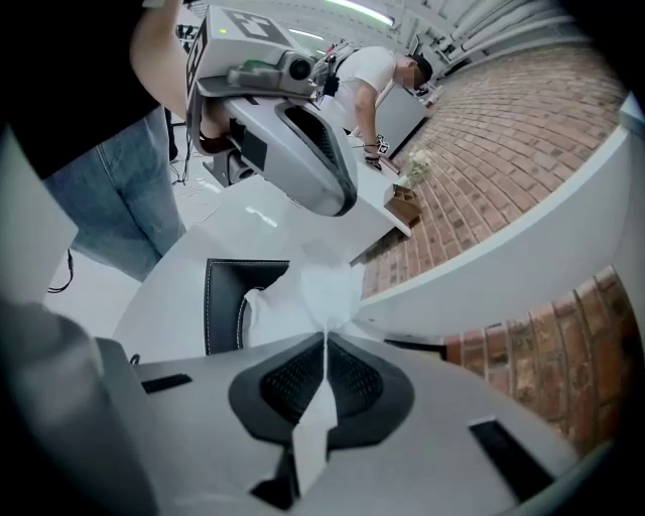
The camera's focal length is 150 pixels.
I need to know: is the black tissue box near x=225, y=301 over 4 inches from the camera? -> yes
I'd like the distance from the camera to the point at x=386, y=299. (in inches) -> 8.8 inches
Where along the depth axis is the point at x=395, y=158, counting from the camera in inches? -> 60.6 inches
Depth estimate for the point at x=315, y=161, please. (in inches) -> 3.1 inches
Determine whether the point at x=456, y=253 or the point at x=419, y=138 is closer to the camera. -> the point at x=456, y=253
